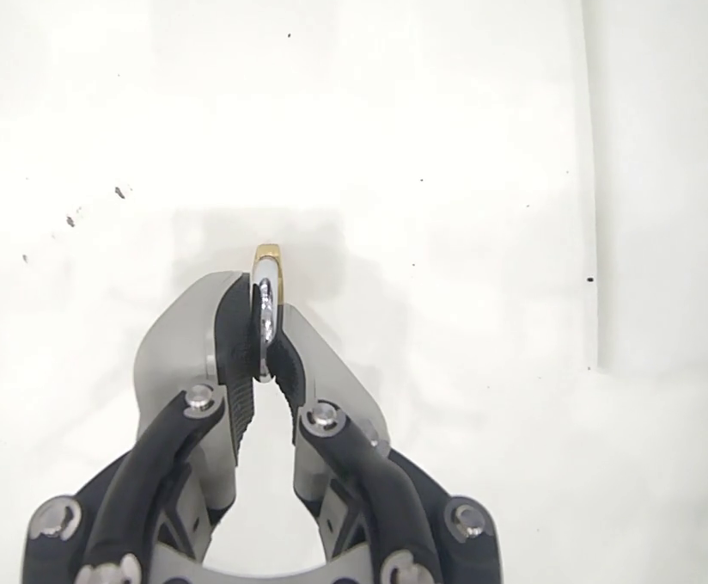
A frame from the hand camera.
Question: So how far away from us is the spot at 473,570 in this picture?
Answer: 0.071 m.

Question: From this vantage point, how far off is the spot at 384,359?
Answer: 0.186 m.

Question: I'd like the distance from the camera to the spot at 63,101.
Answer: 0.142 m.

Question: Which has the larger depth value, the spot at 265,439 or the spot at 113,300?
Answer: The spot at 265,439.

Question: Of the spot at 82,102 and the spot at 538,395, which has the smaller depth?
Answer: The spot at 82,102.

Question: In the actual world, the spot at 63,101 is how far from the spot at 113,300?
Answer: 0.081 m.

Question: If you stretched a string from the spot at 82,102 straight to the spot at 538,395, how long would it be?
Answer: 0.231 m.

